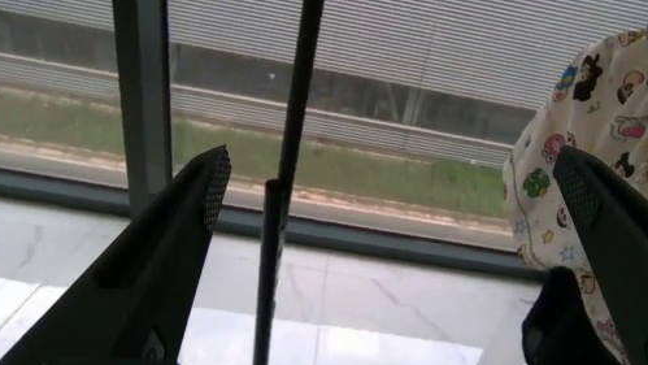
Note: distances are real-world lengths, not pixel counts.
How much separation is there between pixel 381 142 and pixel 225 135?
458 mm

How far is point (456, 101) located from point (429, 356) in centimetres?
69.6

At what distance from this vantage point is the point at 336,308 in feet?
3.819

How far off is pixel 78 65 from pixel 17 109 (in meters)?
0.236

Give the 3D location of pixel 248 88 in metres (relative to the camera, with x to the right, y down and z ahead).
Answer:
(-0.203, -0.259, 1.181)

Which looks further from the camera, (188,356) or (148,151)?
(188,356)

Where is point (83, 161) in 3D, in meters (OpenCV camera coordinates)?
(-0.687, -0.061, 1.271)

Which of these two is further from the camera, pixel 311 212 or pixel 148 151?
pixel 311 212

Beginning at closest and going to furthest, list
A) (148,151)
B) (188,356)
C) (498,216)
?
1. (148,151)
2. (188,356)
3. (498,216)

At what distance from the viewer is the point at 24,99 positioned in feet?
3.893

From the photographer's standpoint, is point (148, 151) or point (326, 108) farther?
point (326, 108)

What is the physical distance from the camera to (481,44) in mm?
1097

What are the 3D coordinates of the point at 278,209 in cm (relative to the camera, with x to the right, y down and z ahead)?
(-5.0, 3.1, 49.3)

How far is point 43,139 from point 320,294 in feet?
2.923

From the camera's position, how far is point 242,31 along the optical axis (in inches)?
42.96

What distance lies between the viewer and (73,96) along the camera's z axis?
3.863 feet

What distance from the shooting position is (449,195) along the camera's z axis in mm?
1344

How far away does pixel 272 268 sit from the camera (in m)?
0.532

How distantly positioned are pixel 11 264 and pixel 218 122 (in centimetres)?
60.1

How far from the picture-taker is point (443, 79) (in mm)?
1154

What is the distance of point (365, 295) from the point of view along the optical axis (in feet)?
3.972

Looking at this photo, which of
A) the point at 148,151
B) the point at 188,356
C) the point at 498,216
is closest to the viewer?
the point at 148,151

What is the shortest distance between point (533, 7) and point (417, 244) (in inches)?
30.07
